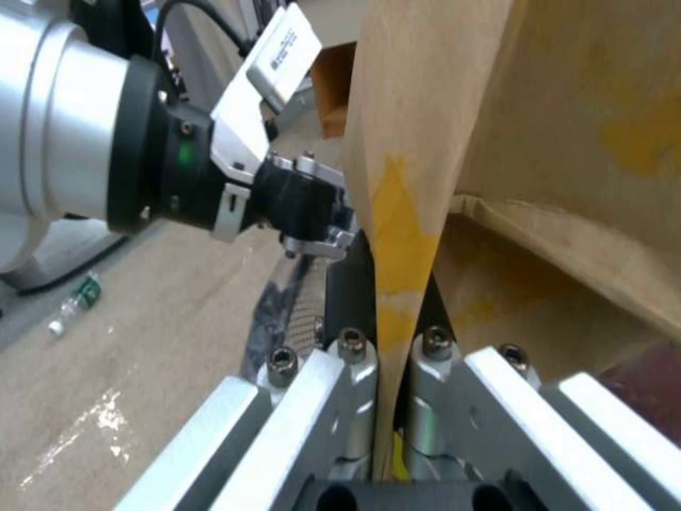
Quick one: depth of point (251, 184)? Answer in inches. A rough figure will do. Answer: About 8 in from the camera.
